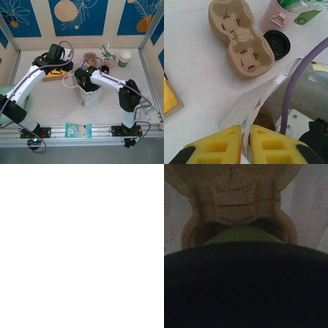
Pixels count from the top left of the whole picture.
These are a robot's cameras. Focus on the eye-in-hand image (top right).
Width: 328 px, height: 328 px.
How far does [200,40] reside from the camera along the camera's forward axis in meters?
0.38

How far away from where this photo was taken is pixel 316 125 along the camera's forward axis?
185 millimetres

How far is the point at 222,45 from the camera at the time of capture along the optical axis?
0.40 meters

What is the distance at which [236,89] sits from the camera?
37.4cm

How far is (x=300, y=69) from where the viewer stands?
0.12 meters

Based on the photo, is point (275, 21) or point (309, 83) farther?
point (275, 21)

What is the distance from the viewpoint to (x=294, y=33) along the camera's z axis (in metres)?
0.49

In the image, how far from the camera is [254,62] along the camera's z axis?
0.37 meters

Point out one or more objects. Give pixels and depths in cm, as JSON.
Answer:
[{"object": "loose black lid", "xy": [278, 42], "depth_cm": 42.1}]

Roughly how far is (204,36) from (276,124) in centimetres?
31.9

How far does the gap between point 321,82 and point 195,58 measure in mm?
309

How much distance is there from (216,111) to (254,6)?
375mm

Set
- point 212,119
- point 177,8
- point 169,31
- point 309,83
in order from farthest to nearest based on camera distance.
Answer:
point 177,8 → point 169,31 → point 212,119 → point 309,83

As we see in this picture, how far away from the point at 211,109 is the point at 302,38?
1.326 ft

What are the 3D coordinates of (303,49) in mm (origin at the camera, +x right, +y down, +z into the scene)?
(206, -116, 481)

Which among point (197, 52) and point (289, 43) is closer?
point (197, 52)

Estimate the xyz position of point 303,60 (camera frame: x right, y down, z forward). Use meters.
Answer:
(0.053, -0.020, 0.124)

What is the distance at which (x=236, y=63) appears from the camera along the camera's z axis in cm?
30.7
